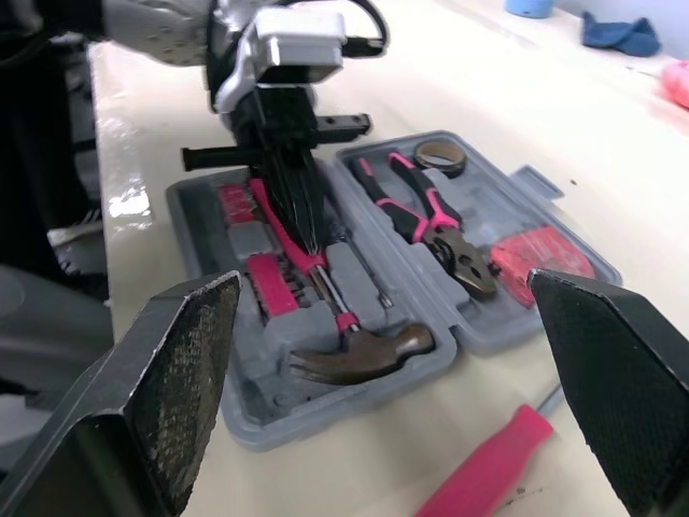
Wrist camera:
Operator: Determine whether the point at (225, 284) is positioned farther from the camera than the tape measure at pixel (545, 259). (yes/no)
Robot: no
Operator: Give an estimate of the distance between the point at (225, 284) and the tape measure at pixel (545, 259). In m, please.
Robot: 0.229
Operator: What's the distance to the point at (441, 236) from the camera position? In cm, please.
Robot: 27.4
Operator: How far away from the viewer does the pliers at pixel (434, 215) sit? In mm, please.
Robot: 287
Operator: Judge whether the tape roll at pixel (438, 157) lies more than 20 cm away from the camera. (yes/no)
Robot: yes
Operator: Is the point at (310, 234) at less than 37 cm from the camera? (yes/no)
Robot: yes
